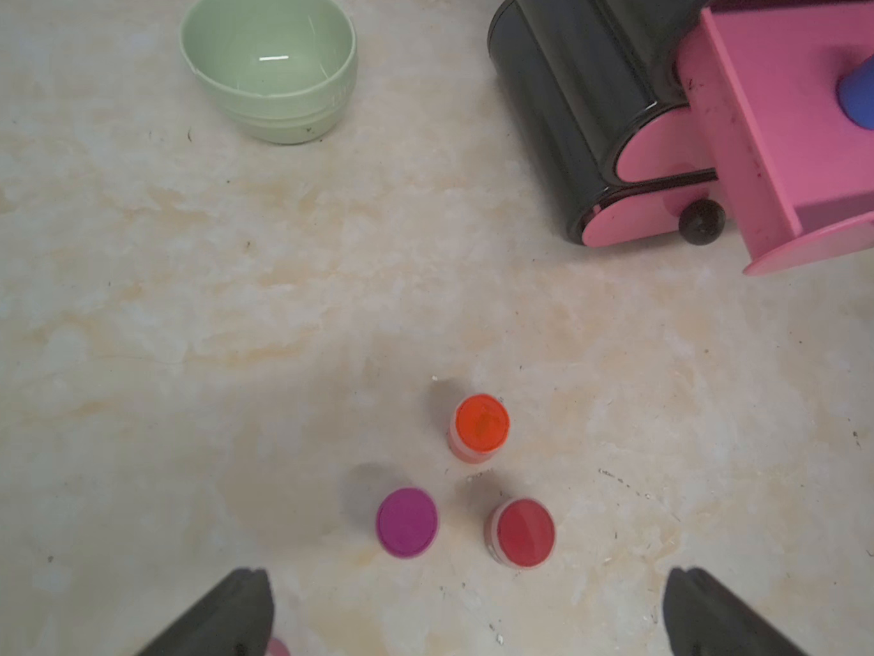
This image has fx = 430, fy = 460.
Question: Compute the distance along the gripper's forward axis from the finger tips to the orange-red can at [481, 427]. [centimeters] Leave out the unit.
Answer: 12.5

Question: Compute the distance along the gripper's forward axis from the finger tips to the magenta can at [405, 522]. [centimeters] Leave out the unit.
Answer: 8.8

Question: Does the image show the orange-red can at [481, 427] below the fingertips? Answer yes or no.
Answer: no

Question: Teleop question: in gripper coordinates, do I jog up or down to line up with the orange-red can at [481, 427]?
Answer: down

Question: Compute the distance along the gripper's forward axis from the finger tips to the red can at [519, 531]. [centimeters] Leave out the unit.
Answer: 8.8

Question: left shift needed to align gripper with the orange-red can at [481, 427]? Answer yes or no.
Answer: no

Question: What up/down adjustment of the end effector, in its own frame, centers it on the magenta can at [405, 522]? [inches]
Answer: down 3.4

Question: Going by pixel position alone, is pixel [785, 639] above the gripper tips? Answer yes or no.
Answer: no

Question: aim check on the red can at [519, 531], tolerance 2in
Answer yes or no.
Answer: no

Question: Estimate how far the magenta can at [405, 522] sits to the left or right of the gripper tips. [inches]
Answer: left 0.9

